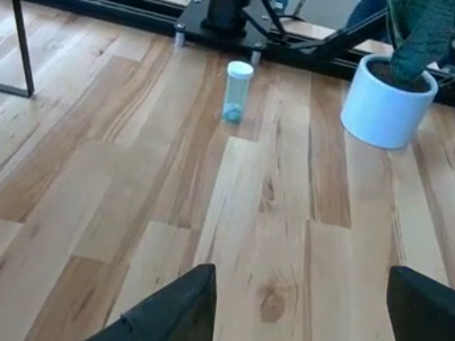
Prompt: Which way would a fan aimed from the small pale bottle at (240, 70) at the potted plant push the air, left or right as seen by the camera?
Response: right

Prompt: If a scanner bar swept this photo starting at its right side, which would it pass over later, the small pale bottle at (240, 70) or the potted plant?
Response: the small pale bottle

